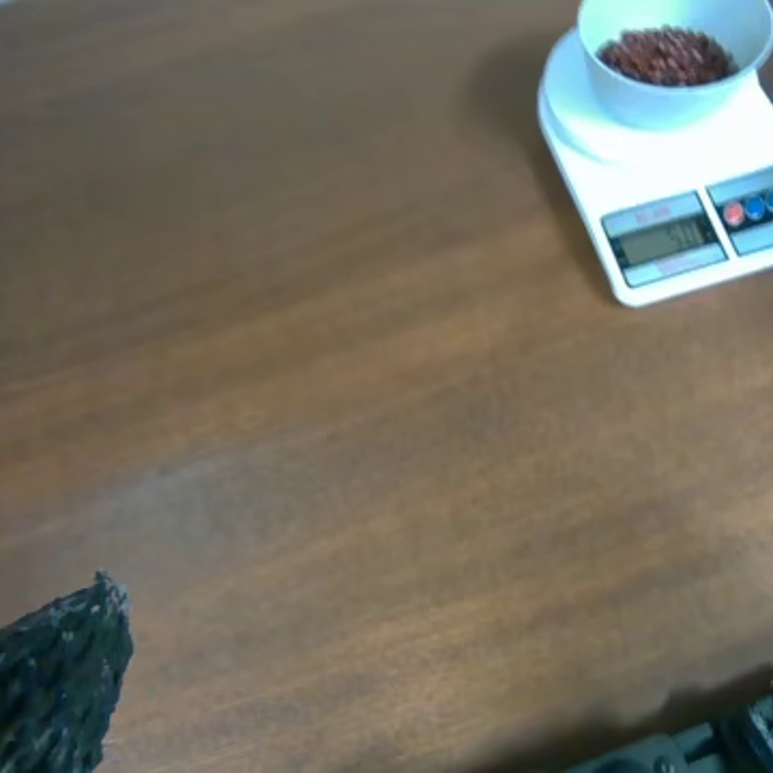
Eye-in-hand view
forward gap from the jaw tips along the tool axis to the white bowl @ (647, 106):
0.39 m
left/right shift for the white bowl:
right: 0.11 m
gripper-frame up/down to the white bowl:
up: 0.04 m
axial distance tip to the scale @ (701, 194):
0.39 m
